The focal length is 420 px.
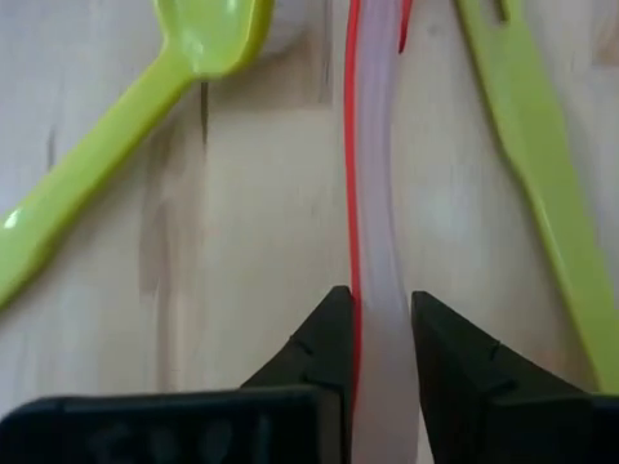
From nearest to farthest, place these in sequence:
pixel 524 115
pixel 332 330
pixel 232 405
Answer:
pixel 232 405 < pixel 332 330 < pixel 524 115

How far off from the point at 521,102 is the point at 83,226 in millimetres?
154

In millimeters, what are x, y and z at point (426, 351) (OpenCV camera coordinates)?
(24, 24, 82)

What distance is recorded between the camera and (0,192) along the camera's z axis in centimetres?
15.9

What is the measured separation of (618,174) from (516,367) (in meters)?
0.10

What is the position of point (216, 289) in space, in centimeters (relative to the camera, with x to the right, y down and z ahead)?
(-3.0, 1.9, 14.0)

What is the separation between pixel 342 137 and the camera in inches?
5.45

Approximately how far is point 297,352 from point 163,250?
3.50 inches

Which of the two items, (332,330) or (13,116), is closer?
(332,330)

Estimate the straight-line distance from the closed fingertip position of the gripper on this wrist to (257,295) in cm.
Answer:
4.7

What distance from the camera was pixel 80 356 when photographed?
147mm

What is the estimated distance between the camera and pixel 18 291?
0.15 m

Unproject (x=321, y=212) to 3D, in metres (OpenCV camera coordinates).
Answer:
(0.004, -0.007, 0.137)

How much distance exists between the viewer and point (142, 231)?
14.8cm

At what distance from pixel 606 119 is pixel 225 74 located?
0.13m

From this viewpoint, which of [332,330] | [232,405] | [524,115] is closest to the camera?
[232,405]

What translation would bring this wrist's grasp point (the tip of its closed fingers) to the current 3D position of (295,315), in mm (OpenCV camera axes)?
(-25, 6, 26)

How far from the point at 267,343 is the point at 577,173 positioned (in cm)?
11.5

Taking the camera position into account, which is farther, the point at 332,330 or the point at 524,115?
the point at 524,115

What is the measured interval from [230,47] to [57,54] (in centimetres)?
7.4

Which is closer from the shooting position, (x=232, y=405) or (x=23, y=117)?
(x=232, y=405)

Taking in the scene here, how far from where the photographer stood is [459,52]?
13.6cm

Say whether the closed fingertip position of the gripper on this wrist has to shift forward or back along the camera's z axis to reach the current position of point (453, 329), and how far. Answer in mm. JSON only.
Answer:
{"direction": "back", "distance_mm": 29}

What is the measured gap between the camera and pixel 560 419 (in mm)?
40

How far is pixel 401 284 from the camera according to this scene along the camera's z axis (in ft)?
0.43

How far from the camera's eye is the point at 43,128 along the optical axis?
0.521 feet

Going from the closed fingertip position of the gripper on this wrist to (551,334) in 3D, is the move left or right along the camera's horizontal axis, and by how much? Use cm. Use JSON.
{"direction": "right", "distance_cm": 5.5}
